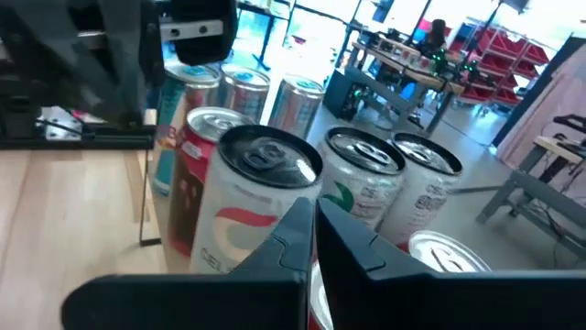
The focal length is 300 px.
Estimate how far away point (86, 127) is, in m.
0.58
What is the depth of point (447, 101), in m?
3.43
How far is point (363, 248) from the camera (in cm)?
6.8
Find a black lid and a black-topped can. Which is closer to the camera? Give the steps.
Black lid: at (269, 156), depth ~ 14.7 cm
Black-topped can: at (363, 160), depth ~ 17.3 cm
Comparison: 14.7 < 17.3
Closer: black lid
